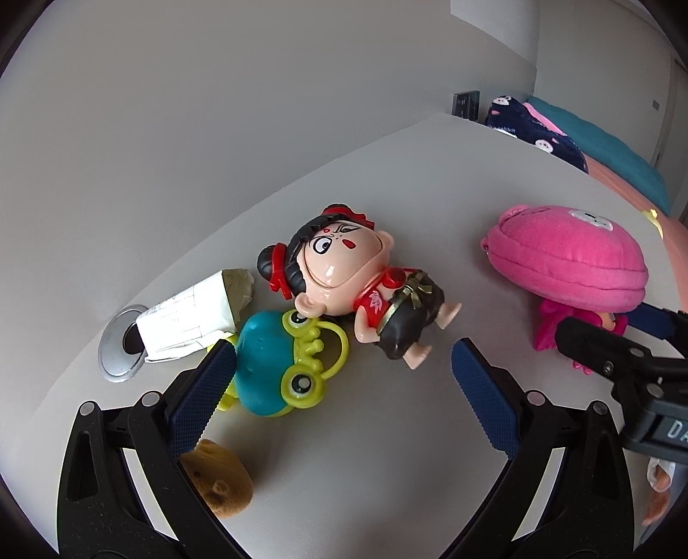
nearer the camera? the white table seen at (387, 452) or the brown plush toy seen at (219, 481)
The brown plush toy
Which has the larger depth value, the crumpled white paper carton seen at (194, 318) or point (388, 127)?
Point (388, 127)
If I'm looking through this camera, how far away is point (472, 207)? Roughly is fine.
Approx. 22 centimetres
How far away from the viewer does point (254, 345) sit? Roughly is fine.
Approx. 11 centimetres
